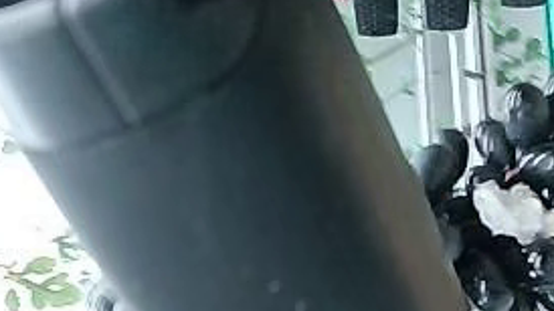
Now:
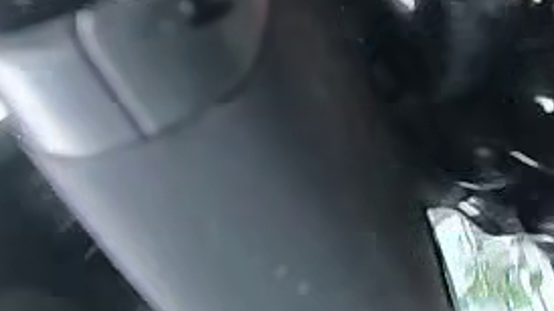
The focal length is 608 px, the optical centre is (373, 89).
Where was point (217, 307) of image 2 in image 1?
moved
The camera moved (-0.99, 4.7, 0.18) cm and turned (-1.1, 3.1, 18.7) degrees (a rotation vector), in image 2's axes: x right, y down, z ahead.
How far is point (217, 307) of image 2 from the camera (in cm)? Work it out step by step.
Same point in image 1: it moved, so can't triangulate
Estimated depth ≈ 6.8 cm
